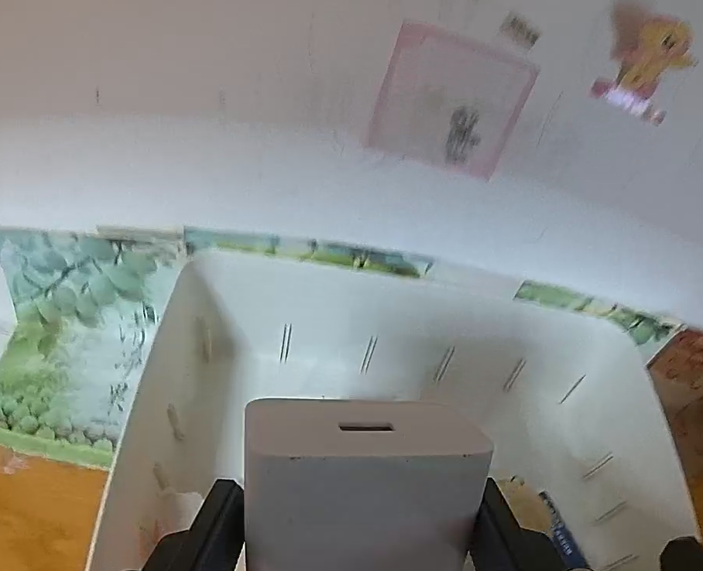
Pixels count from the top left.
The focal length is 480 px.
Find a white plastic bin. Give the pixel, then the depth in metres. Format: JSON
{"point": [619, 391], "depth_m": 0.30}
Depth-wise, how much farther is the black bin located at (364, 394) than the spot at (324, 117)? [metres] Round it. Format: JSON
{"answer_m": null}
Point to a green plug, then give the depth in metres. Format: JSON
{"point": null, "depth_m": null}
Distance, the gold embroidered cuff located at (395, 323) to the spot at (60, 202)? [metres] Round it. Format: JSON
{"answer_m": null}
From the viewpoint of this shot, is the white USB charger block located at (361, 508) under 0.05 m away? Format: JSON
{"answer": false}
